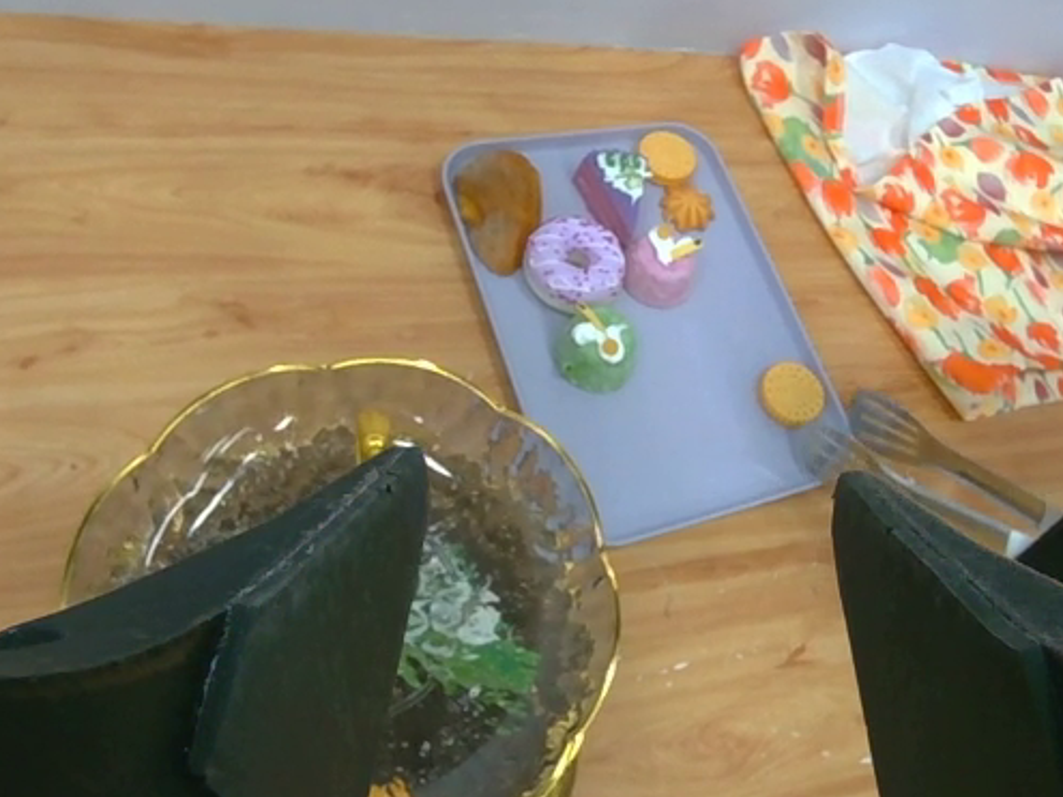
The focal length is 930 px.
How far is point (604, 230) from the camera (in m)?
0.64
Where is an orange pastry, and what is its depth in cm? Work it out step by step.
Location: (499, 179)
Edges: (464, 222), (539, 203)
Span in pixels = sqrt((539 - 464)^2 + (222 - 203)^2) = 77 px
True span ≈ 5.4 cm
Distance from the camera = focal length * true span / span in pixels = 930 * 5.4 / 77 = 65.2 cm
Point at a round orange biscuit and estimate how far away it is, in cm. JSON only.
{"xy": [789, 383], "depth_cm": 64.4}
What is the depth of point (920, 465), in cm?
66.0
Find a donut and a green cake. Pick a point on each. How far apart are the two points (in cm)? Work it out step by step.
Donut: at (574, 250), depth ≈ 62.5 cm
Green cake: at (593, 346), depth ≈ 58.6 cm
Gap in the image plane ≈ 6.7 cm
Depth gap = 62.5 - 58.6 = 3.9 cm
Straight-line distance = sqrt(gap in the image plane^2 + depth gap^2) = sqrt(6.7^2 + 3.9^2) = 7.8 cm
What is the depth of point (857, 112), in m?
0.78
